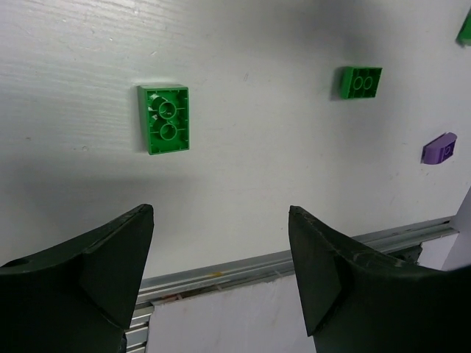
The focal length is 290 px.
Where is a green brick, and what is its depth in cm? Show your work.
Location: (164, 110)
Edge pixels: (141, 120), (188, 117)
Apparent size = sqrt((188 - 141)**2 + (120 - 117)**2) = 47 px
Actual size ~ 3.4 cm
Depth = focal length * actual size / apparent size = 290 * 3.4 / 47 = 21.0 cm
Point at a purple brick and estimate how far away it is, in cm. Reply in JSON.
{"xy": [440, 148], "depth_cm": 44.8}
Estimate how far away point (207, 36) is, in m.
0.222
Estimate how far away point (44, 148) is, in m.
0.196
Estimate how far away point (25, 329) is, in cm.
6.2
